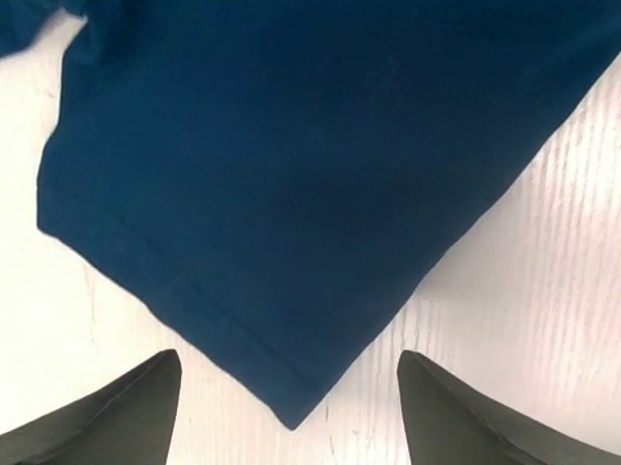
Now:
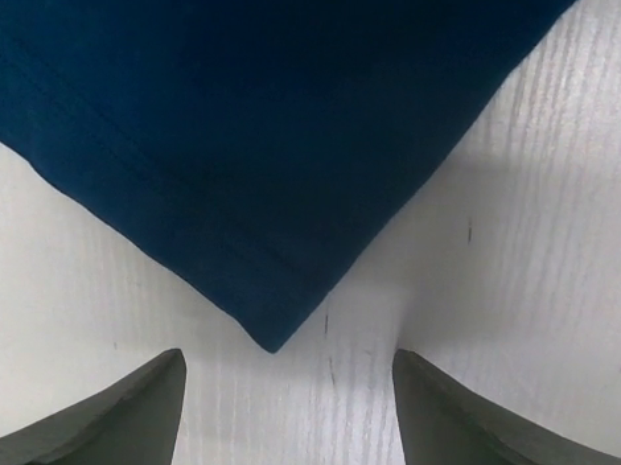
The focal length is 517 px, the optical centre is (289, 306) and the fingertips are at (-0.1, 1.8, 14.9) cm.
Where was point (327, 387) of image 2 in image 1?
[329, 455]
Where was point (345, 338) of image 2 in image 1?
[340, 422]
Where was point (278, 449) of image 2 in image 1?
out of view
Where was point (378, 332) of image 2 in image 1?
[362, 417]
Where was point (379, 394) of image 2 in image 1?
[363, 461]
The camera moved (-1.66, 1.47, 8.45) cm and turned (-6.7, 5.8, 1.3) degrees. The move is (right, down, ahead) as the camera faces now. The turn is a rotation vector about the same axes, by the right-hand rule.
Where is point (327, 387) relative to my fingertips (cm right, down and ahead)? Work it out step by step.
Same point in image 1: (329, 455)
Lens distortion: small
Corrected for the turn = (329, 455) rotated by (6.7, -5.8, -1.3) degrees = (279, 391)
Shift in x = 279 - 327 = -48 px
Pixels from centre = 279 - 289 = -10 px
Depth = (focal length * move right - pixels from centre * move ahead) / shift = (517 * (-1.66) - (-10) * 8.45) / (-48) = (-858.22 - (-84.5)) / (-48) = -773.72 / (-48) = 16.1 cm
Right of the camera = (x - centre x) * depth / focal length = (327 - 289) * 16.1 / 517 = 1.2 cm
Down from the camera = (y - centre y) * depth / focal length = (387 - 306) * 16.1 / 517 = 2.5 cm
Offset = (right, down, depth) - fingertips = (1.2, 2.5, 16.1) - (-0.1, 1.8, 14.9) = (1.3, 0.7, 1.2) cm
Between the fingers? maybe
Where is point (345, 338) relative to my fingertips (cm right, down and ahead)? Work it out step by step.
Same point in image 1: (340, 422)
Lens distortion: small
Corrected for the turn = (340, 422) rotated by (6.7, -5.8, -1.3) degrees = (289, 359)
Shift in x = 289 - 345 = -56 px
Pixels from centre = 289 - 289 = 0 px
Depth = (focal length * move right - pixels from centre * move ahead) / shift = (517 * (-1.66) - 0 * 8.45) / (-56) = (-858.22 - 0) / (-56) = -858.22 / (-56) = 15.3 cm
Right of the camera = (x - centre x) * depth / focal length = (345 - 289) * 15.3 / 517 = 1.7 cm
Down from the camera = (y - centre y) * depth / focal length = (338 - 306) * 15.3 / 517 = 0.9 cm
Offset = (right, down, depth) - fingertips = (1.7, 0.9, 15.3) - (-0.1, 1.8, 14.9) = (1.8, -0.9, 0.4) cm
Between the fingers? maybe
